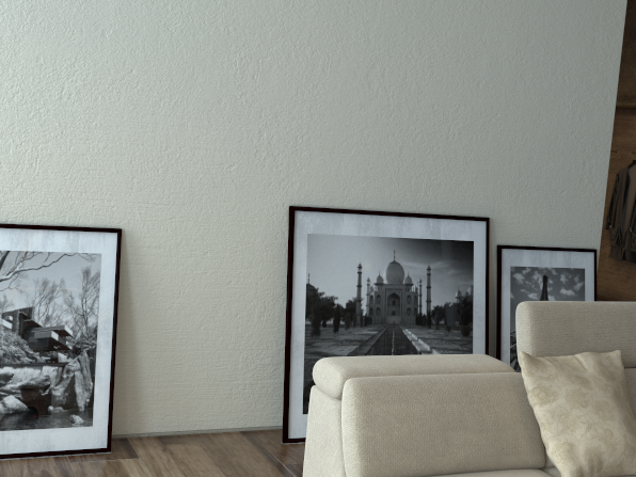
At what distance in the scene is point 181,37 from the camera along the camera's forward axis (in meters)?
4.41

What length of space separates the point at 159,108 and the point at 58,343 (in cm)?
114

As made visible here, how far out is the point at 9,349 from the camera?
13.8ft

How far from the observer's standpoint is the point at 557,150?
533cm

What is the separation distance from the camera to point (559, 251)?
5412mm

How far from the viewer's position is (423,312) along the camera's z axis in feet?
16.4

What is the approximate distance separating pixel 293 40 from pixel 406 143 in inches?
32.2

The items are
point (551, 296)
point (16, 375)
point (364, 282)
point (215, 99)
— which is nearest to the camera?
point (16, 375)

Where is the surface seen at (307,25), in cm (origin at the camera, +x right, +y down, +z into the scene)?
(-5, -106, 464)

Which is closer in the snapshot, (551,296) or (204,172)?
(204,172)

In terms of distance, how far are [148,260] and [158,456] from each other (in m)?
0.88

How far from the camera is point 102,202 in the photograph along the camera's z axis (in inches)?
173

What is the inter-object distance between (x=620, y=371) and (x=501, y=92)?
201 cm

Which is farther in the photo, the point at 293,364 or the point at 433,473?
the point at 293,364

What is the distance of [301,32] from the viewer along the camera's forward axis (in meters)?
4.64

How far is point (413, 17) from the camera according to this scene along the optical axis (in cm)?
486

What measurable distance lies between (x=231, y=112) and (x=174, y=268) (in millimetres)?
788

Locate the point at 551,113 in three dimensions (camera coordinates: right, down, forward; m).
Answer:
(1.33, -0.71, 5.28)

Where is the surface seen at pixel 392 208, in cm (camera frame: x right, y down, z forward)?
(39, -16, 497)

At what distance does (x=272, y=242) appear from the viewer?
4733mm

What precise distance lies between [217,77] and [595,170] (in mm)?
2349

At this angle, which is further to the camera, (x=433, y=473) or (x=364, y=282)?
(x=364, y=282)

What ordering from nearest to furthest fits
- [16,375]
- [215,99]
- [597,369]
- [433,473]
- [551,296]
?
[433,473], [597,369], [16,375], [215,99], [551,296]
